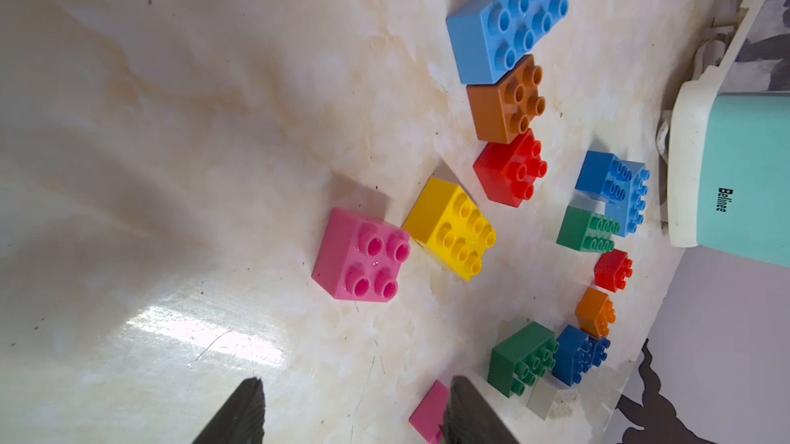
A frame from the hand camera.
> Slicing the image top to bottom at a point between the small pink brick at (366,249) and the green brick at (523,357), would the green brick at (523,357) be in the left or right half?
Right.
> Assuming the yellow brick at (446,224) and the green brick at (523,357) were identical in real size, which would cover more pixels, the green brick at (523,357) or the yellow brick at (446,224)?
The yellow brick.
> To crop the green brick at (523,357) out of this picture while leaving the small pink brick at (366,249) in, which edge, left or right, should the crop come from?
Right.
